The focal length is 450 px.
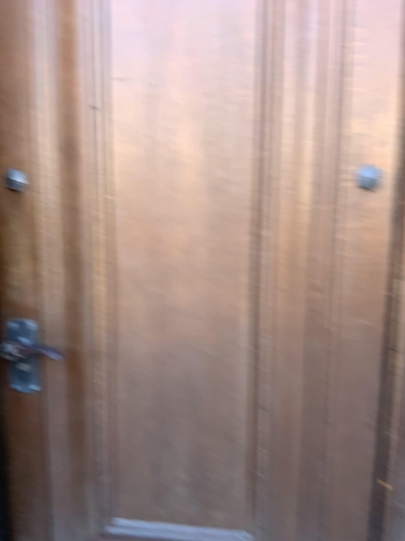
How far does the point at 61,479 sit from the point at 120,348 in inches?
18.0

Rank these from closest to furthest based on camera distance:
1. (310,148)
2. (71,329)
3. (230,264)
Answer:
(310,148), (230,264), (71,329)

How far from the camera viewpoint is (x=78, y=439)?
134 centimetres

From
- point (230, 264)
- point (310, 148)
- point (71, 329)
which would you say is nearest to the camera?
point (310, 148)

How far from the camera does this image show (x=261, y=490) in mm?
1267

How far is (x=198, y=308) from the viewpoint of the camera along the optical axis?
1.25 m

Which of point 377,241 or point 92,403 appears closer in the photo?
point 377,241

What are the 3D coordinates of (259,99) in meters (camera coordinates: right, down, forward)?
(0.14, -0.42, 1.14)

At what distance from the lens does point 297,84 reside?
3.68 ft

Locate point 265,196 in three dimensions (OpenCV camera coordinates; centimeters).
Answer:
(16, -19, 117)

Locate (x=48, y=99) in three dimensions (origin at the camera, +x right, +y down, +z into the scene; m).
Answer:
(-0.42, -0.46, 1.22)

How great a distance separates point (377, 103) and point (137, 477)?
1209 mm

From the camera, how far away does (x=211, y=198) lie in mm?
1201

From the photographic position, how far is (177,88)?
117cm

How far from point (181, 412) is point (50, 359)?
1.31ft

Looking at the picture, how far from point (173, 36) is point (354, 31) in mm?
445

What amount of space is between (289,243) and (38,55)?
83 centimetres

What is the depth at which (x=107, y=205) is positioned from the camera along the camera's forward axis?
1.22 meters

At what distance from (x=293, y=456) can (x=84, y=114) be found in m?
1.09

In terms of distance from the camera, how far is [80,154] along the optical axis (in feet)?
4.00

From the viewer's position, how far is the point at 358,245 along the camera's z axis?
1.16 metres

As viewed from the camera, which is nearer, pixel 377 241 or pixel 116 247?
pixel 377 241

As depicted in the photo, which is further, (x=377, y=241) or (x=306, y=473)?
(x=306, y=473)
